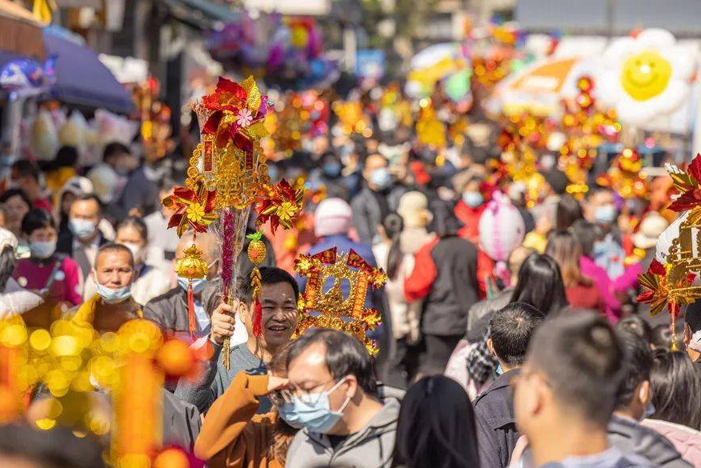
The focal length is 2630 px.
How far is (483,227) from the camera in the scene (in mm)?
19354

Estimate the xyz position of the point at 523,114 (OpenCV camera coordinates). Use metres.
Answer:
(2.64, -1.83, 39.98)

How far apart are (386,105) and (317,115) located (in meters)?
16.5

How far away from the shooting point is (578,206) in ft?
67.5

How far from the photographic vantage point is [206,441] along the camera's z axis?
341 inches

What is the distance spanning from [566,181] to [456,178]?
12.2 ft

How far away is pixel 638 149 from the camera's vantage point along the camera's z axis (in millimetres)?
30838

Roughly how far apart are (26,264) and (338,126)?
40.9 m

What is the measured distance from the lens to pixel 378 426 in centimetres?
813

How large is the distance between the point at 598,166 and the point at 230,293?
78.6 ft

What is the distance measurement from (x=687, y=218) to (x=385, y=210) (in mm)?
13300

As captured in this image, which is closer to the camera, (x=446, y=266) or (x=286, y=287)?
(x=286, y=287)

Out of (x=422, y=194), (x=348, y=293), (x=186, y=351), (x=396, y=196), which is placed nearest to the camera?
(x=186, y=351)

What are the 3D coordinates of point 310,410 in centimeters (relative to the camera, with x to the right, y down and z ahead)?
(-12, 55, 811)

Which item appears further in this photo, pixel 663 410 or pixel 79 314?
pixel 79 314

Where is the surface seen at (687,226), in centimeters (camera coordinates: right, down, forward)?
(148, -4, 1153)

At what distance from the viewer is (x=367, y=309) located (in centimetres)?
1143

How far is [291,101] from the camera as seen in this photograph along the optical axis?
43.8m

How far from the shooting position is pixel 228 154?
10.9 meters

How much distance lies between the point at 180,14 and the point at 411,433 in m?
36.8

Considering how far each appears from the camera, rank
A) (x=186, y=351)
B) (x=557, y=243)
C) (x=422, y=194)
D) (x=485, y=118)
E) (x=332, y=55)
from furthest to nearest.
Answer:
(x=332, y=55) > (x=485, y=118) > (x=422, y=194) > (x=557, y=243) > (x=186, y=351)

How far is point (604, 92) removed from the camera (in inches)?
1092

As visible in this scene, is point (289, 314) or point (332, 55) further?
point (332, 55)
